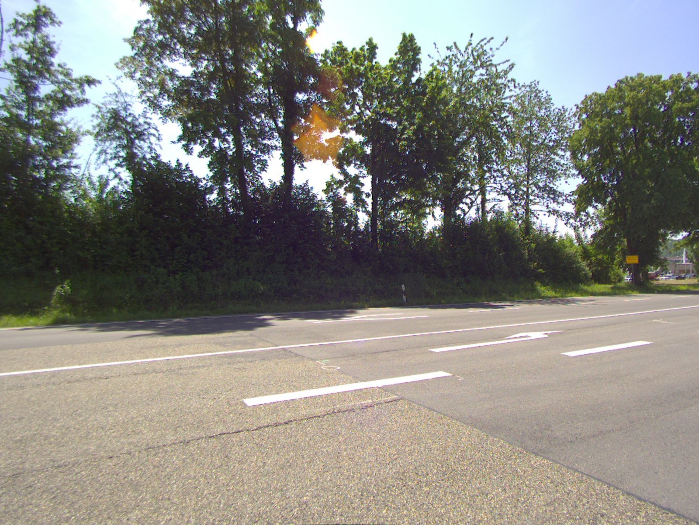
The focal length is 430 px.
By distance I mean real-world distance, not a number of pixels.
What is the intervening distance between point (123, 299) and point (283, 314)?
6787 mm

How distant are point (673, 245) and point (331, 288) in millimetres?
60268

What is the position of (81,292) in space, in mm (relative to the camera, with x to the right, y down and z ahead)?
(-9448, 1002, 15202)

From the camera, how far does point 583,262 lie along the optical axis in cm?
4301

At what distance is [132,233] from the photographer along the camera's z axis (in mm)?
17467

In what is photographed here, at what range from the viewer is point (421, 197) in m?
29.3

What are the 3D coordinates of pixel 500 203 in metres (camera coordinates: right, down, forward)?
(11.52, -4.30, 32.91)

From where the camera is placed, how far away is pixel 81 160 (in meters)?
17.0

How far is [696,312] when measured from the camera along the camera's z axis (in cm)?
1454

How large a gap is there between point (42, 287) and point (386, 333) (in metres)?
12.8

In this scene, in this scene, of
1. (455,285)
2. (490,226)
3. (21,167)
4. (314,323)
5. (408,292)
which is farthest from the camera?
(490,226)

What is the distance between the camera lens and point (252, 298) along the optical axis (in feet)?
60.4

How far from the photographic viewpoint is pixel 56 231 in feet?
52.3

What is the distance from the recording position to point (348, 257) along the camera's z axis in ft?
76.1

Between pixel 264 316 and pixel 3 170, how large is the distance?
10832 millimetres

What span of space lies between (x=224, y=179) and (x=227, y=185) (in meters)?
0.47

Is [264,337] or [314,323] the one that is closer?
[264,337]

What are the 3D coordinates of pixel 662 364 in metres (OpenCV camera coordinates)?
(4.96, 1.55, 6.79)

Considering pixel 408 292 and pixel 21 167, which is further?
pixel 408 292

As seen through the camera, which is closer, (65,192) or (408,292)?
(65,192)

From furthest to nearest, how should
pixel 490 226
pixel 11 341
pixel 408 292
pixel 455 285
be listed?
pixel 490 226 → pixel 455 285 → pixel 408 292 → pixel 11 341

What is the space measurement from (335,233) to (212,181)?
7642 mm

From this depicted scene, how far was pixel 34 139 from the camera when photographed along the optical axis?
16993 millimetres
